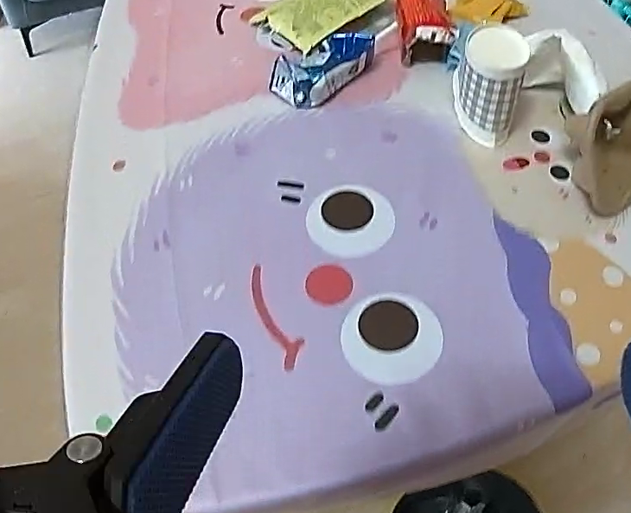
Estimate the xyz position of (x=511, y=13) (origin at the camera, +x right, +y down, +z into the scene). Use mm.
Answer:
(223, -286, 551)

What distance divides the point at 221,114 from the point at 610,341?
15.25 inches

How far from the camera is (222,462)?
31.8 centimetres

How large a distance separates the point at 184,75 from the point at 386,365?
0.363 metres

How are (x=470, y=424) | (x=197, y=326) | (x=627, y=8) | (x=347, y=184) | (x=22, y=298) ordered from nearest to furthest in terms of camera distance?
(x=470, y=424), (x=197, y=326), (x=347, y=184), (x=22, y=298), (x=627, y=8)

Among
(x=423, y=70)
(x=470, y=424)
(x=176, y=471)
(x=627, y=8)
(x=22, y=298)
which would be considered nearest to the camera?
(x=176, y=471)

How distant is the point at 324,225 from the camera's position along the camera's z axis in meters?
0.412

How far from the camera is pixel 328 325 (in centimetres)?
36.5

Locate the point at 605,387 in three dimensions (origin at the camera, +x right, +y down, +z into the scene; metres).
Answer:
(0.193, 0.096, 0.321)

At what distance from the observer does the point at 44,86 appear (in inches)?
64.54

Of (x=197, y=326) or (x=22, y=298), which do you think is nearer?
(x=197, y=326)

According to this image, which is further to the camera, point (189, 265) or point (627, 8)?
point (627, 8)

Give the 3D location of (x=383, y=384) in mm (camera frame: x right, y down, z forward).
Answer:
(41, 83, 339)

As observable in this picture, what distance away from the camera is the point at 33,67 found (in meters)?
1.718

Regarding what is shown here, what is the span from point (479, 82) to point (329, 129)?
141 mm

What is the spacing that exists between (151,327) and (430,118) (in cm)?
30.2

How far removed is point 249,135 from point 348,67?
0.113 metres

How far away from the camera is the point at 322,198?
42.6 cm

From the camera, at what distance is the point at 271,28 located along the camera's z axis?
1.743ft

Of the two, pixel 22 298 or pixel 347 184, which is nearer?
pixel 347 184

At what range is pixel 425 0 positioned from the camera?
49.7 cm

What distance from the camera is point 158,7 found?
1.999ft

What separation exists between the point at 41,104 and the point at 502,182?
1654mm
